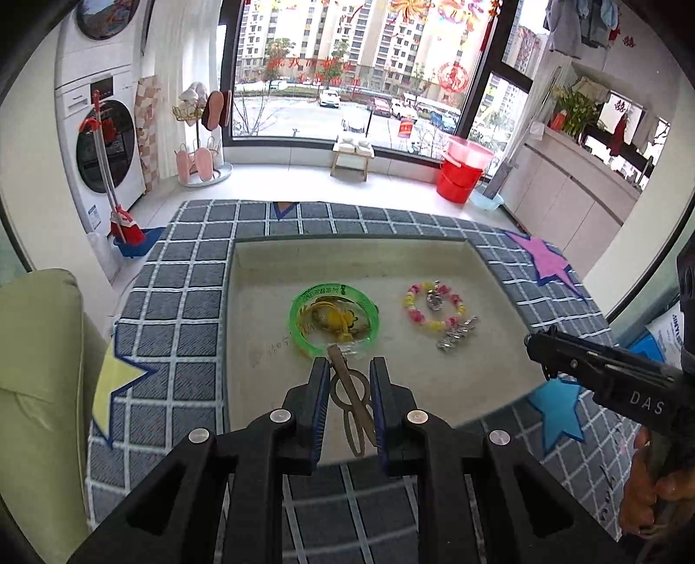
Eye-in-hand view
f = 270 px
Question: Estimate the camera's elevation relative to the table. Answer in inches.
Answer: 7.8

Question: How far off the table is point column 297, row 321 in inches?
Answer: 0.7

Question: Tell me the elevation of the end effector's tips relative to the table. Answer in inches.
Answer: 3.1

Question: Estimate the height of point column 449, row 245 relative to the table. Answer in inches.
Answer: 1.0

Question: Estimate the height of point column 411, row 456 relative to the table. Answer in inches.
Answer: 4.9

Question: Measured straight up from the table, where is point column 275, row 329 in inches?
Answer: 0.0

